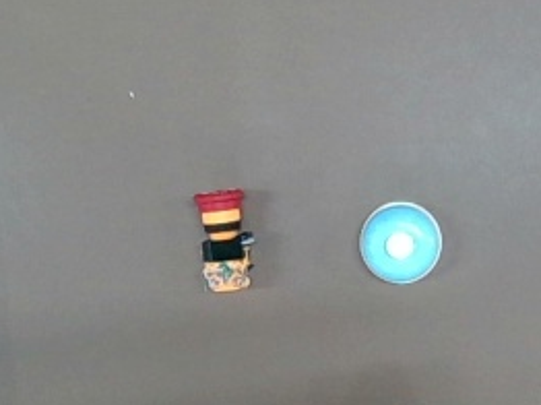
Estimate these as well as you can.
the spot at pixel [504, 215] depth from viewpoint	61.2 centimeters
the spot at pixel [174, 253] depth from viewpoint	66.2 centimeters
the spot at pixel [275, 306] depth from viewpoint	64.8 centimeters
the spot at pixel [238, 34] depth from viewpoint	64.8 centimeters
the spot at pixel [100, 77] depth from viewpoint	66.9 centimeters
the spot at pixel [238, 7] depth from viewpoint	64.7 centimeters
the spot at pixel [141, 387] depth value	66.9 centimeters
